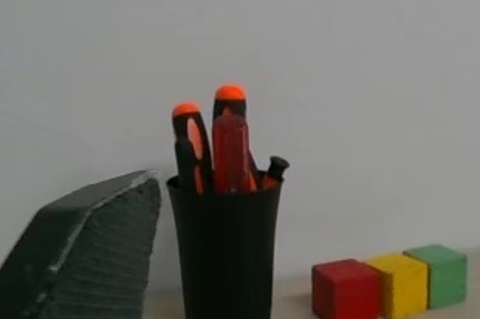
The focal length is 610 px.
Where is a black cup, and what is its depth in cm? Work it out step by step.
Location: (226, 293)
Opposite edges: (180, 264), (271, 270)
Size in the image = sqrt((271 - 180)^2 + (270 - 264)^2) = 91 px
Actual size: about 6.4 cm
Depth = focal length * actual size / size in the image = 610 * 6.4 / 91 = 42.9 cm
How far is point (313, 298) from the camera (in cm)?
50.0
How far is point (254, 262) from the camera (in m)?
0.425
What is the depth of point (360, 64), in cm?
57.5
